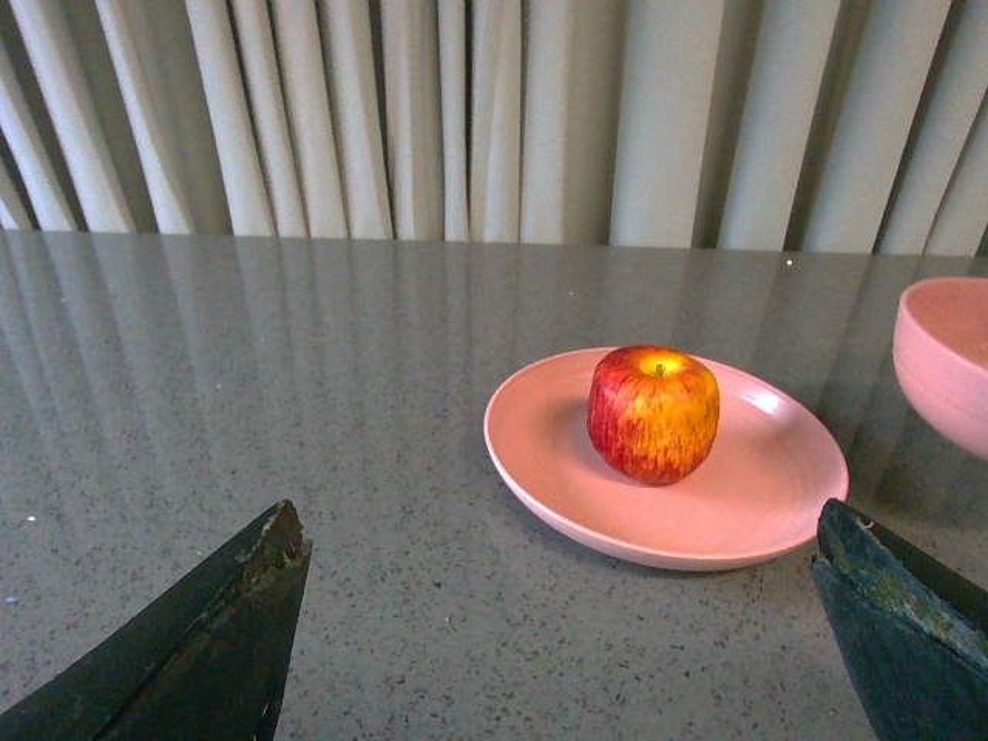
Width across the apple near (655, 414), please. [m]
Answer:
0.066 m.
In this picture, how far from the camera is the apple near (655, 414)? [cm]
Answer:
30.4 cm.
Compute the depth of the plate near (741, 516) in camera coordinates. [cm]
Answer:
31.8 cm.
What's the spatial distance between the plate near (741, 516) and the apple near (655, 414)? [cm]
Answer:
7.4 cm.
